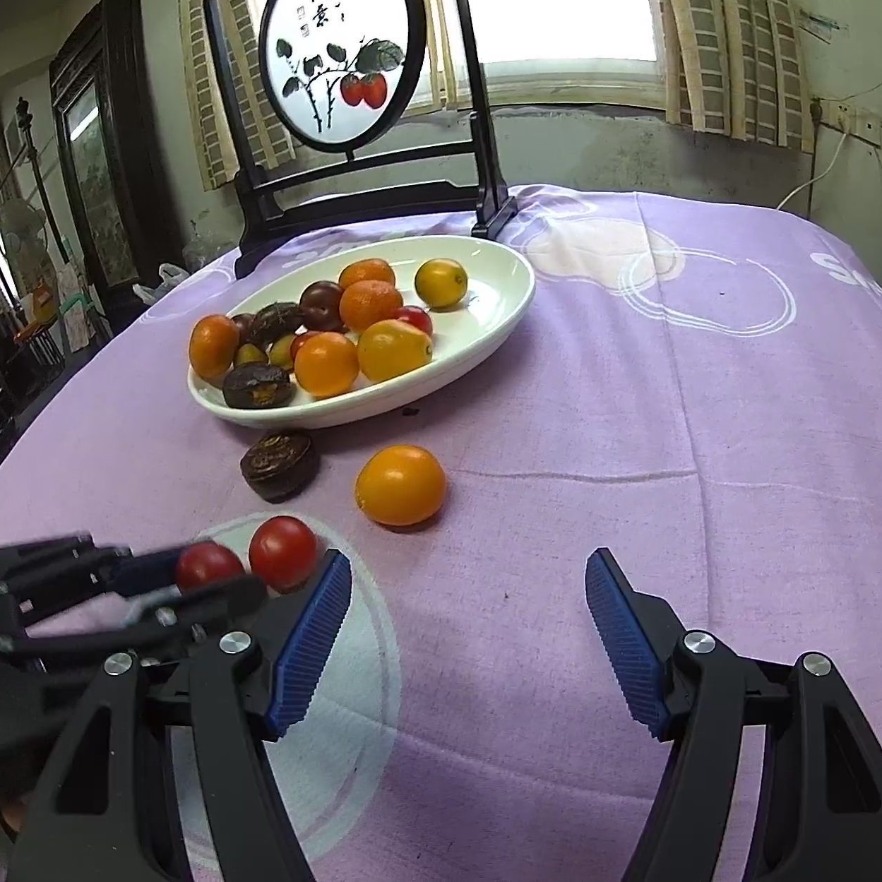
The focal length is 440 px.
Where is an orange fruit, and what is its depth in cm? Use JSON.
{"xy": [401, 485], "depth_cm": 17.3}
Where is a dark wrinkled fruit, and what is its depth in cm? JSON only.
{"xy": [279, 462], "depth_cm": 19.6}
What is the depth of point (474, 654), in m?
0.14
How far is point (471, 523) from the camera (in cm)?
18.5
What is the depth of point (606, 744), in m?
0.11
